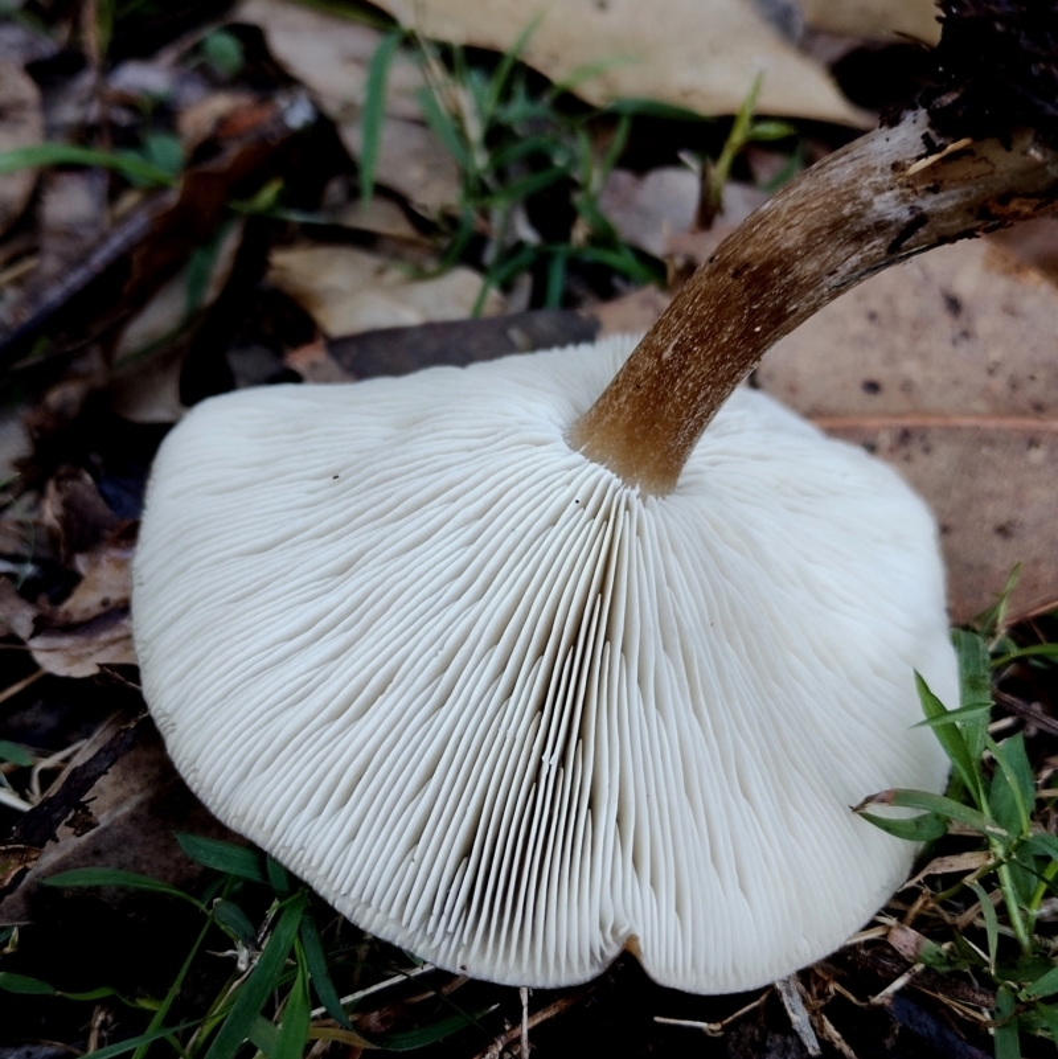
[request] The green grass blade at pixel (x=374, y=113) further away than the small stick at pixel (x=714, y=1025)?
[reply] yep
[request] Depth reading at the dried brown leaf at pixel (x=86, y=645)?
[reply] That's 14.7 cm.
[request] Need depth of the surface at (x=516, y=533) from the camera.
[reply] Depth: 12.7 cm.
